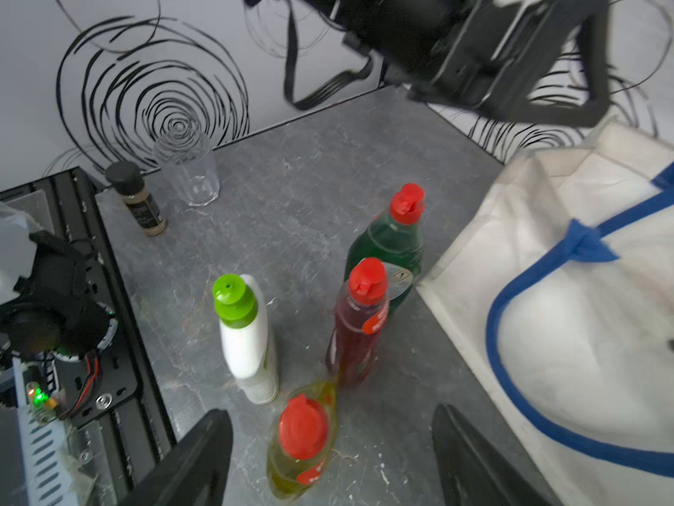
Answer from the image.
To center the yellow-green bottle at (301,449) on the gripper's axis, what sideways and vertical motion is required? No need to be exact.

Left 0.02 m and down 0.07 m

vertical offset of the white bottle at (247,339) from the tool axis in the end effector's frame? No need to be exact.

Down 0.07 m

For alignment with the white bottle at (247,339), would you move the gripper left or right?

Left

